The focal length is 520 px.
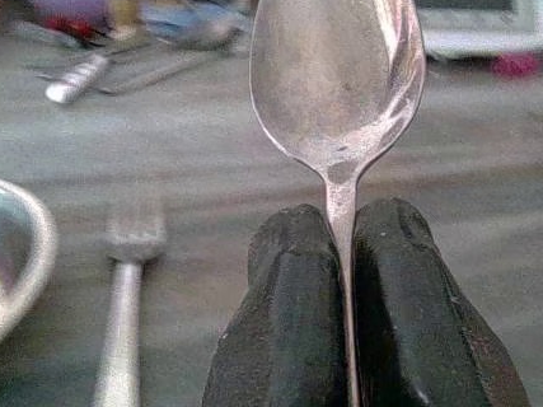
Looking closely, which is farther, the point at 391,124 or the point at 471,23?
the point at 471,23

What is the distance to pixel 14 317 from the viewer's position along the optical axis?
0.490ft

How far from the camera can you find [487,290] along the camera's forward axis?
0.673 ft

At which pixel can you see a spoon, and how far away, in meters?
(337, 38), 0.123 meters

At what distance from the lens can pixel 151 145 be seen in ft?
1.01

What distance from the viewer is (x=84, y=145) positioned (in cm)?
30.6

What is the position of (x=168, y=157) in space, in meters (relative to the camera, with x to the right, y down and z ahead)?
(-0.058, -0.026, 0.294)

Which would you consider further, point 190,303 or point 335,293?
point 190,303

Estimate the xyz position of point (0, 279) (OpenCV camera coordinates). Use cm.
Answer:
(-10.0, 2.8, 19.6)

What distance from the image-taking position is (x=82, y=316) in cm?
19.0

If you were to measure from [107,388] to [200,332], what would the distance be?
36 millimetres

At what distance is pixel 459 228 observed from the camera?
0.24 metres

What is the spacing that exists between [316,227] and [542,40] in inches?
17.43

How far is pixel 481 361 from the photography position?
2.37 inches

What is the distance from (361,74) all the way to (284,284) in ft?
0.23

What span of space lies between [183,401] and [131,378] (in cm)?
1.9

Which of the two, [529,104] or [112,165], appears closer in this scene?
[112,165]

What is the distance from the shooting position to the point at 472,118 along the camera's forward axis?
352mm
